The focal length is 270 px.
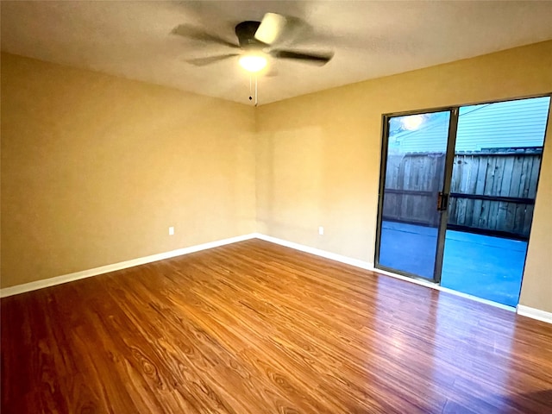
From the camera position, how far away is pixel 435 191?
313cm

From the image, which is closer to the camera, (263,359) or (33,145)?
(263,359)

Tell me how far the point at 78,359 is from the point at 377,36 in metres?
3.43

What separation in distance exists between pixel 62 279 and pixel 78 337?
1388 mm

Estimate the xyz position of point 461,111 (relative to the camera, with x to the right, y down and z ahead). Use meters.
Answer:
(2.03, -1.04, 2.92)

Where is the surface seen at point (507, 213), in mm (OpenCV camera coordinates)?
(4901, 137, 5652)

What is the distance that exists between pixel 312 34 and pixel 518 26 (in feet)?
5.17

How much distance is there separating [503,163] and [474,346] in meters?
5.31

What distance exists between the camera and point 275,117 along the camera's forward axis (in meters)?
4.66

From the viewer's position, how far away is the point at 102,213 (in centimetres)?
337

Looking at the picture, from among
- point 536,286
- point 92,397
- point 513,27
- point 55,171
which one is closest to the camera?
point 92,397

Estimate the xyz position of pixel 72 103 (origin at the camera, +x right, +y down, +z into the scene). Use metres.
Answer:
(-2.31, -1.17, 3.04)

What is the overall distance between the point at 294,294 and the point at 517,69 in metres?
3.03

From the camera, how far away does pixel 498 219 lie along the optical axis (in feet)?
18.9

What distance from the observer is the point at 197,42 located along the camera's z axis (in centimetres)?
242

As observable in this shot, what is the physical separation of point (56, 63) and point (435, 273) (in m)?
4.89

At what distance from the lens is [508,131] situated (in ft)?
17.9

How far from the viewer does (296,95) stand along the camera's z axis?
4.20 meters

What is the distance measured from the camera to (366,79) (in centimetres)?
344

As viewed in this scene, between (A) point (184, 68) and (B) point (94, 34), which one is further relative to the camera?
(A) point (184, 68)

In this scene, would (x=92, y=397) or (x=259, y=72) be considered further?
(x=259, y=72)

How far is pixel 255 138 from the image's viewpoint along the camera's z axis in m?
5.05

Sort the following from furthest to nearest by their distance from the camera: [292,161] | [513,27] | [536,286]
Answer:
1. [292,161]
2. [536,286]
3. [513,27]
